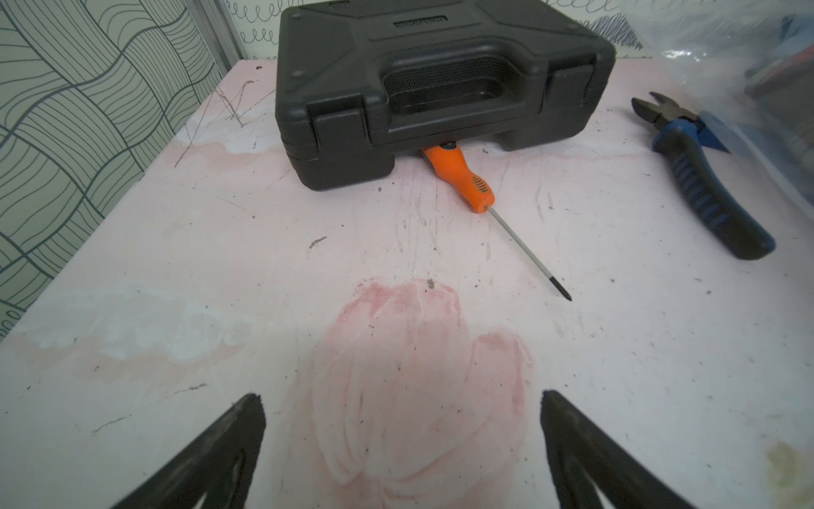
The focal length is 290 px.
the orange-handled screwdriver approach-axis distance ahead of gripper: 15 cm.
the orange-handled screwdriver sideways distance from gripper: 3 cm to the right.
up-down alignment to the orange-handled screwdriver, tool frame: 5 cm up.
